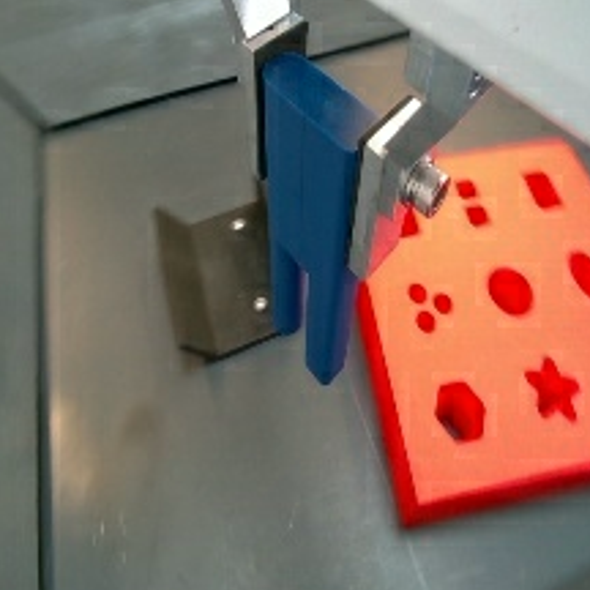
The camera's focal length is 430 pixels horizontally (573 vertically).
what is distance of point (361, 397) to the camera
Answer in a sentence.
Point (361, 397) lies at roughly 35.7 centimeters from the camera.
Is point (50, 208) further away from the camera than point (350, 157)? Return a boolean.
true
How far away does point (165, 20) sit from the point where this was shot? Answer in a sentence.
From where the picture was taken, point (165, 20) is about 51.5 centimeters away.
